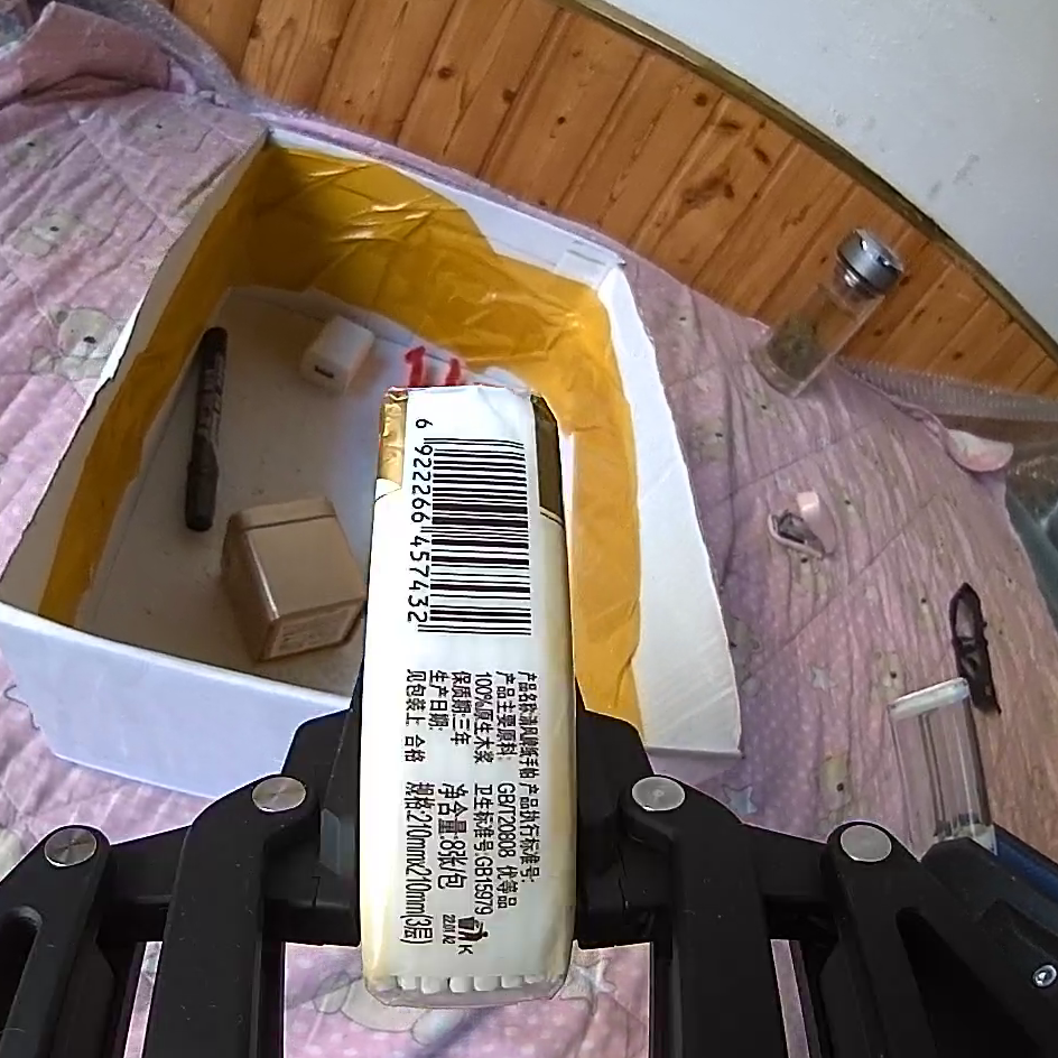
Question: From the camera, how far is the white charger near x=337, y=354? Give it in centimetres. No need to be exact.
Answer: approximately 39 cm

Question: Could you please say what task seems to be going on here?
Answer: The gripper seems to be moving an item into or out of a box.

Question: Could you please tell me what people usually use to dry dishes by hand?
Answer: A dish towel

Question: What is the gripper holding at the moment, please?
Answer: A small pack with a barcode

Question: What depth does the camera see the small beige carton near x=296, y=576 at? Give it in centimetres. No need to be exact.
Answer: approximately 26 cm

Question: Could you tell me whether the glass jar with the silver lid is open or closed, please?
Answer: Closed

